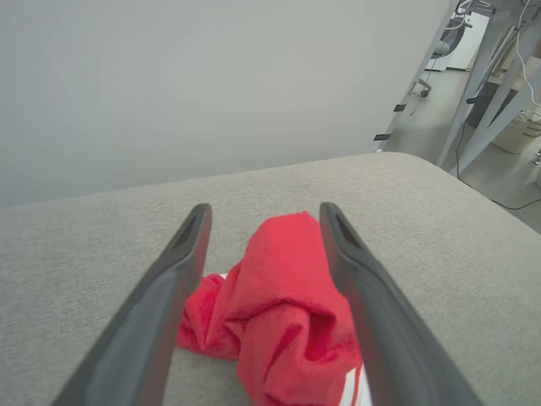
The distance separating the surface at <287, 23> and the surface at <75, 276> is roughly 50 cm.
In this photo, of the surface at <261, 30> and the surface at <183, 167>, the more distant one is the surface at <183, 167>.
Measured from the camera, the farther of the surface at <90, 138> and the surface at <18, 103> is the surface at <90, 138>.
The camera is separated from the surface at <75, 276> by 23 cm.
The surface at <39, 353> appears at a camera distance of 18 cm.
From where the picture was taken, the surface at <287, 23> is about 47 cm away.
A string stretched from the surface at <261, 30> to the surface at <39, 353> would measure 52 cm.
